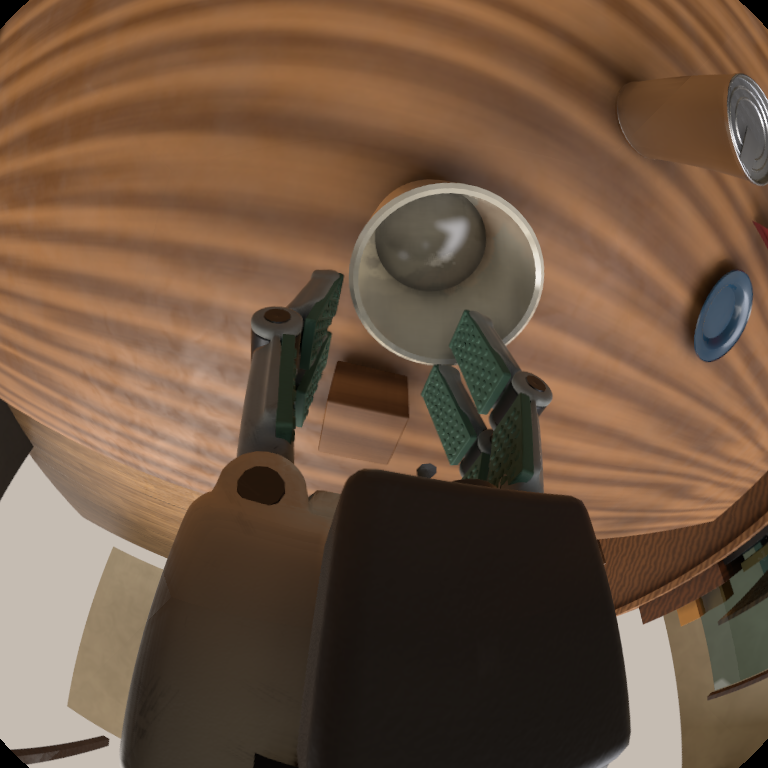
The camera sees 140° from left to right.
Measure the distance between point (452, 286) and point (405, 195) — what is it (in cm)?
11.1

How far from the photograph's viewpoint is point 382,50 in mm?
110

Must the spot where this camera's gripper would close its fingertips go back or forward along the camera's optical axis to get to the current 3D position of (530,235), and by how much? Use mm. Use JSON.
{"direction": "back", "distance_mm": 29}

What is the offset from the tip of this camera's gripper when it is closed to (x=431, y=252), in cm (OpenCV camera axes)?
(2.6, -7.3, 5.5)

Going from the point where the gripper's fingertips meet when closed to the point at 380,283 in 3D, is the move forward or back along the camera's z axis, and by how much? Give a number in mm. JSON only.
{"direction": "forward", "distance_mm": 39}

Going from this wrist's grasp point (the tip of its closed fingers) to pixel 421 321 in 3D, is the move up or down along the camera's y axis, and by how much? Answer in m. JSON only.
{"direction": "up", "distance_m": 0.023}

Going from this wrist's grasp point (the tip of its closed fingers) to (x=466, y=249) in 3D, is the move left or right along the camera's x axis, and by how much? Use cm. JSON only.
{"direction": "right", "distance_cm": 4.9}

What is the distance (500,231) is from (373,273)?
74 millimetres

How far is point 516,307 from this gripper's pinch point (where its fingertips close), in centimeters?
6.4

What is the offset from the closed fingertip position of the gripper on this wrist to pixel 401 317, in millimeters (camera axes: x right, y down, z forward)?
(5, -24, 33)

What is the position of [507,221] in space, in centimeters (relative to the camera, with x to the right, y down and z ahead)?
(5.4, -7.1, 11.9)

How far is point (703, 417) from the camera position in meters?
0.29

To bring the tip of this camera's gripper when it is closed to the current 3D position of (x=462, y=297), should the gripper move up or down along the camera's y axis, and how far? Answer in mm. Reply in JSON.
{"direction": "up", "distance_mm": 42}

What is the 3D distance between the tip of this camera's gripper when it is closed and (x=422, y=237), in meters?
0.10

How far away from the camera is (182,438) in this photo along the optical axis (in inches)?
13.10

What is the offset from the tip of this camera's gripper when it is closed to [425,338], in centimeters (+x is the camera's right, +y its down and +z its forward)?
(1.7, -1.2, 2.5)

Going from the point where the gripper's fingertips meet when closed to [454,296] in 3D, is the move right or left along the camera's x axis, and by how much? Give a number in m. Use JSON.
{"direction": "right", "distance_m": 0.041}

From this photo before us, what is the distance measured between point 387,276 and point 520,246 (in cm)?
9.2

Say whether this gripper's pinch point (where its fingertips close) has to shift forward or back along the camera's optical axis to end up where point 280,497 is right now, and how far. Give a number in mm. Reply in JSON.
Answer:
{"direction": "back", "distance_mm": 88}

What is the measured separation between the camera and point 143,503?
95.21 inches
